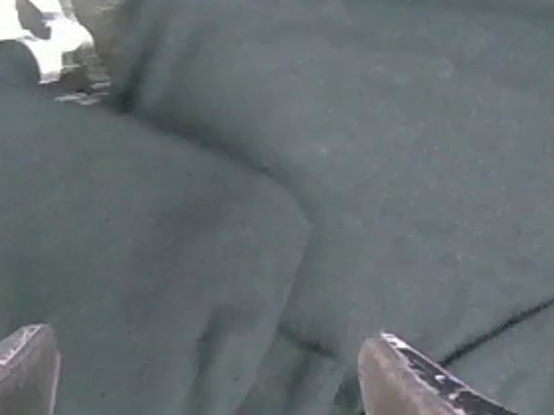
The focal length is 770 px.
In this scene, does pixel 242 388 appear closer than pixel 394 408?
No

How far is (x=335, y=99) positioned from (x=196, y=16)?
58mm

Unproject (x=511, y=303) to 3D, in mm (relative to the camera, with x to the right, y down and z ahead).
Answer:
(86, 36, 289)

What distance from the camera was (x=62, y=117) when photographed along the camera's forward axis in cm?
26.5

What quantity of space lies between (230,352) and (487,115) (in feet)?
0.413

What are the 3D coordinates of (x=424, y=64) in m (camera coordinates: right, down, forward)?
(0.052, -0.051, 0.283)

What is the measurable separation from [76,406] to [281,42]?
0.493ft

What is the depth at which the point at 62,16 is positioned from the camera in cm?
28.2

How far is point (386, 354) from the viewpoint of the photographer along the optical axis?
12.9 cm

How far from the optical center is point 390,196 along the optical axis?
287mm

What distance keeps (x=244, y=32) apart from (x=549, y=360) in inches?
6.49

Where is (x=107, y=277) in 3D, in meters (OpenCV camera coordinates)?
(-0.061, 0.025, 0.275)

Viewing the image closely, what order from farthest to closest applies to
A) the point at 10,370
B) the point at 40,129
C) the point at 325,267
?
the point at 325,267 → the point at 40,129 → the point at 10,370

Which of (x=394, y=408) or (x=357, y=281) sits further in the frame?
(x=357, y=281)

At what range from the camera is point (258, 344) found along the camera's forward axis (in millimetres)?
280

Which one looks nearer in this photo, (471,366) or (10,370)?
(10,370)

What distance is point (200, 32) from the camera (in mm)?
283

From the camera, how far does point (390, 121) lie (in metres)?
0.285

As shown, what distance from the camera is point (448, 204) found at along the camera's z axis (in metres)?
0.287

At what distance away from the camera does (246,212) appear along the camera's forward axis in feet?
0.929

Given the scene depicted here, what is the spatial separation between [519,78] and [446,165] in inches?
1.56

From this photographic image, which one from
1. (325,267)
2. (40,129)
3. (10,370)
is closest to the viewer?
(10,370)

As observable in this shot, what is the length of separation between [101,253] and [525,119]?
6.27 inches
